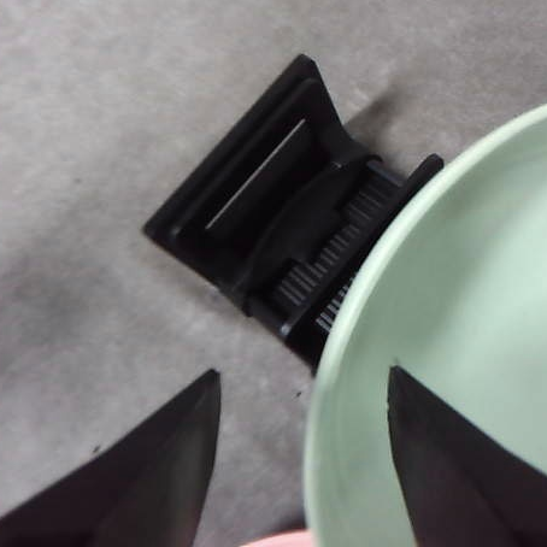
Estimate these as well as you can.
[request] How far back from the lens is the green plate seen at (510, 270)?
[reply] 0.183 m, roughly.
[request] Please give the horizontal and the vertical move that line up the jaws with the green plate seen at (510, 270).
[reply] The move is 0.069 m right and 0.002 m up.
